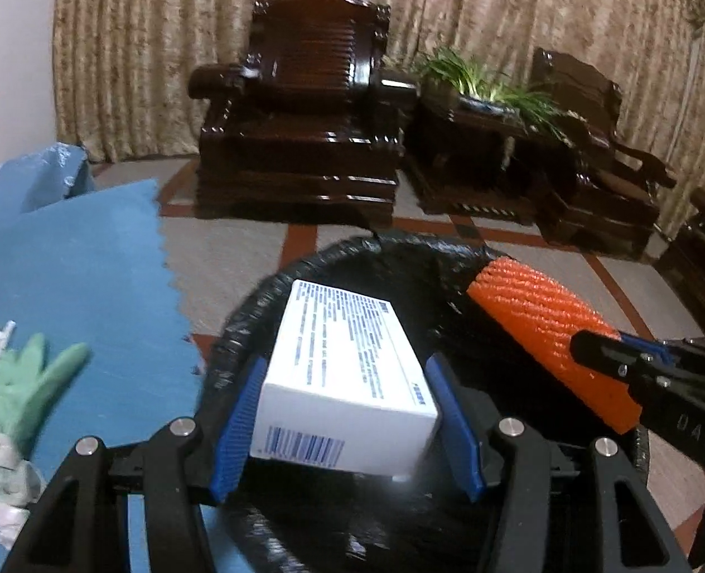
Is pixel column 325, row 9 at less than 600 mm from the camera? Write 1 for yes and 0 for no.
0
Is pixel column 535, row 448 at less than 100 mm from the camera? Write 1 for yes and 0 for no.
1
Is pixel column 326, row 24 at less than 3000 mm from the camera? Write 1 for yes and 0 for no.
1
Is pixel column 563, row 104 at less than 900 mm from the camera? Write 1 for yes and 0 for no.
0
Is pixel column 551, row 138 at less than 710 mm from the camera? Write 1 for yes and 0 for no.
0
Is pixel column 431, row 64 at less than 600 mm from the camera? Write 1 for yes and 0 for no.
0
